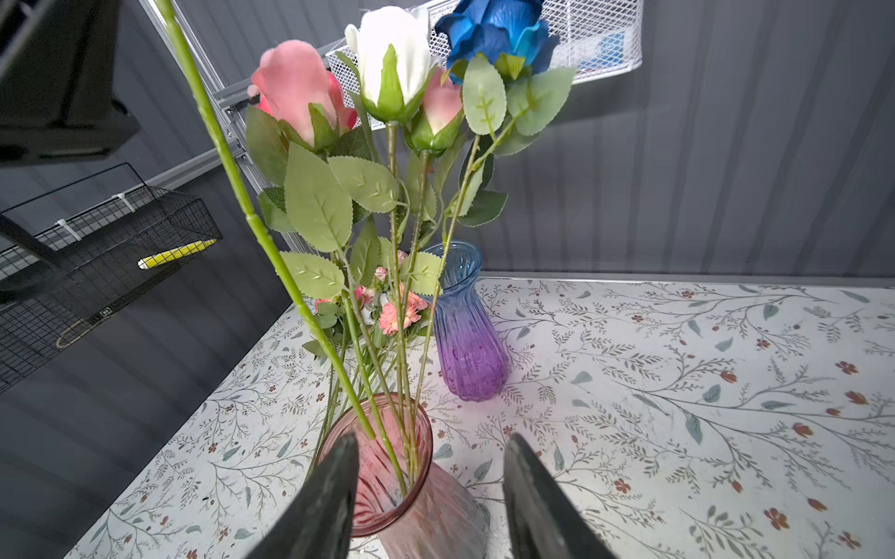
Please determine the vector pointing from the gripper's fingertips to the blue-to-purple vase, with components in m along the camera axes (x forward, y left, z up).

(0.333, -0.059, -0.059)

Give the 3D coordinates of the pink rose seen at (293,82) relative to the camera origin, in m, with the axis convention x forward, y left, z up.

(0.197, 0.086, 0.112)

